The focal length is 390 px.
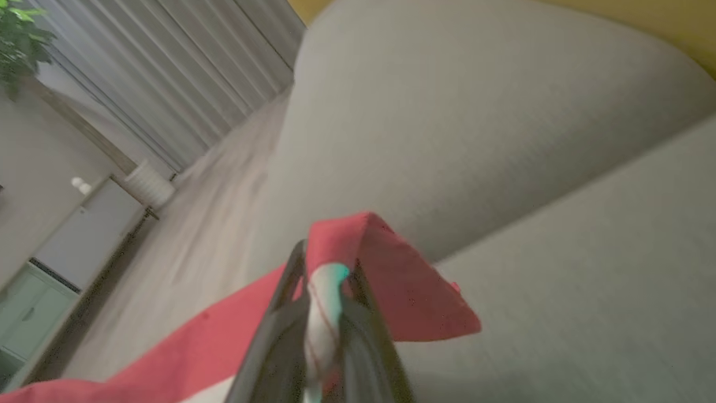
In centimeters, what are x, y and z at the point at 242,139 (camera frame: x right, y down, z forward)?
(-91.8, -49.6, 303.3)

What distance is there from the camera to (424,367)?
218 millimetres

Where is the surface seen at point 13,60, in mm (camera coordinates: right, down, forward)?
(-2420, -1006, 2491)

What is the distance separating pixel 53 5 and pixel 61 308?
103.55 inches

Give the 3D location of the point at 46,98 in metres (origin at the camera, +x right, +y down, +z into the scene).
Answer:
(-2.418, -0.806, 2.785)

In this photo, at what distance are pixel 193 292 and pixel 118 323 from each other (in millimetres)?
645

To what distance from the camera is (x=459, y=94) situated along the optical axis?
479mm

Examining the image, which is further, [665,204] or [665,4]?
[665,4]

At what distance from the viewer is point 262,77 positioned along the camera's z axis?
135.74 inches

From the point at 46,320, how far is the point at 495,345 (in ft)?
7.79

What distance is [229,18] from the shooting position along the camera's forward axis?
3.19 meters

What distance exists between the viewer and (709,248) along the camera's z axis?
18.2 centimetres

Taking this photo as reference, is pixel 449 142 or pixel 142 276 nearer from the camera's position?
pixel 449 142

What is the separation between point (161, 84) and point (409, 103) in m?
3.54

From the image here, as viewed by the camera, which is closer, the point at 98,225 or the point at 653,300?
the point at 653,300

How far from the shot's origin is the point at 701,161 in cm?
22.8

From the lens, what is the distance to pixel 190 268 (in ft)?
5.61

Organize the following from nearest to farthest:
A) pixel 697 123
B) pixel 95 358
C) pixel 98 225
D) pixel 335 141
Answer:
pixel 697 123 → pixel 335 141 → pixel 95 358 → pixel 98 225

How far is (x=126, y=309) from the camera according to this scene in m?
1.86

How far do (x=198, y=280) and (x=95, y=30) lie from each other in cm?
285.2

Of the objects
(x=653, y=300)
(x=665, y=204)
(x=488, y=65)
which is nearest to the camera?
(x=653, y=300)

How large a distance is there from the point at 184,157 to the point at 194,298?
270.5cm

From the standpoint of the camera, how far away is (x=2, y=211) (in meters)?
2.13
